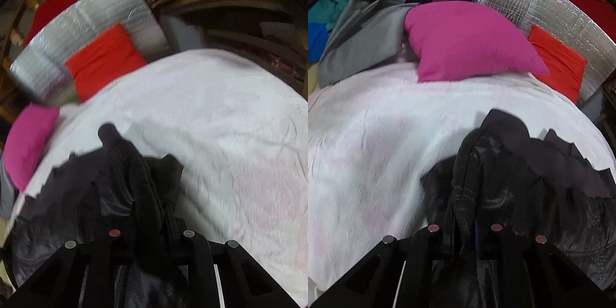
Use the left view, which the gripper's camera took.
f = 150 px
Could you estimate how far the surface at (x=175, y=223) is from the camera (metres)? Roughly 0.085 metres.
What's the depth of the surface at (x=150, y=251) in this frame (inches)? Roughly 3.0 inches.
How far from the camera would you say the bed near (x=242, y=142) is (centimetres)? Roughly 16.2 centimetres.
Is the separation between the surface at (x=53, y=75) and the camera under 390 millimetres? No.
